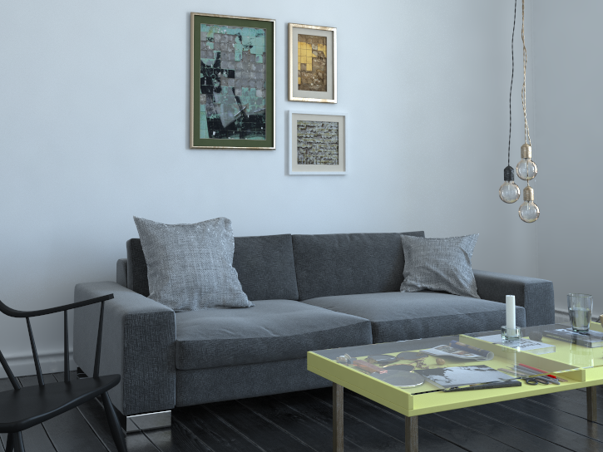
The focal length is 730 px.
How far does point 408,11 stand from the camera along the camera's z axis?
4.97m

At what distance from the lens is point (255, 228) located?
4.50 meters

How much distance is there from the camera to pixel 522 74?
5481 millimetres

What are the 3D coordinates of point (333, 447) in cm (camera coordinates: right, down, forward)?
(11, 77, 267)

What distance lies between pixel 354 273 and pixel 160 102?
1.50m

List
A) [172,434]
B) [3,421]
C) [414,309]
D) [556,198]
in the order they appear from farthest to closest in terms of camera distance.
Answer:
[556,198], [414,309], [172,434], [3,421]

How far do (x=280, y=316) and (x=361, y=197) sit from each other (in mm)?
1552

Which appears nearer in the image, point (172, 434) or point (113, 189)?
point (172, 434)

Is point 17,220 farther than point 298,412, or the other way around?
point 17,220

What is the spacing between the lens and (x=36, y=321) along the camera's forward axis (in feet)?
12.9

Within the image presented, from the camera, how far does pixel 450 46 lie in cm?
515

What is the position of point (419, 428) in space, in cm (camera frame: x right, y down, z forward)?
(48, 82, 314)

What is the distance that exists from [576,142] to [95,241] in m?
3.37

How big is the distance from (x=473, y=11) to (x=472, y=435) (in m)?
3.29

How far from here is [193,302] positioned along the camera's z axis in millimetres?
3571

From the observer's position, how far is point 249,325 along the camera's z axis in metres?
3.33

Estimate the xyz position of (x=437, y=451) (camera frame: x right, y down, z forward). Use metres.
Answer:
(0.51, 0.84, 2.87)

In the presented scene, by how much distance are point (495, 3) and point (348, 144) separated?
1.67 meters

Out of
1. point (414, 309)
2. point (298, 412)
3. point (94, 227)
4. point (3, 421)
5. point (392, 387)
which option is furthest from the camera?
point (94, 227)

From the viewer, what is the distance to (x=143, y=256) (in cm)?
378

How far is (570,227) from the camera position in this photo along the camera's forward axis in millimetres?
5308

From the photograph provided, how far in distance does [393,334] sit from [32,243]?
194cm

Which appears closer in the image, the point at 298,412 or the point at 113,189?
the point at 298,412
